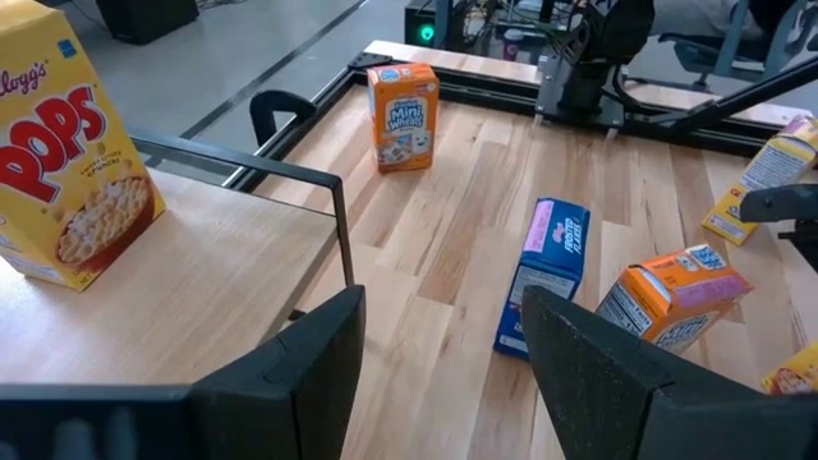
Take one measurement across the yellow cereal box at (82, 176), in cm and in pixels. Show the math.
True size: about 12.2 cm
Opposite edges: (82, 50), (82, 288)
Size in pixels = 288 - 50 = 238 px
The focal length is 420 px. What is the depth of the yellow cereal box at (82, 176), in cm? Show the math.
Depth = focal length * true size / size in pixels = 420 * 12.2 / 238 = 21.5 cm
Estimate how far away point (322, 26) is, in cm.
328.8
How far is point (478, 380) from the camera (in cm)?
34.8
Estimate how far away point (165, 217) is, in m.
0.26
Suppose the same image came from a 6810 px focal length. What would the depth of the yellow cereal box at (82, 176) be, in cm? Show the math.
Depth = focal length * true size / size in pixels = 6810 * 12.2 / 238 = 349.1 cm
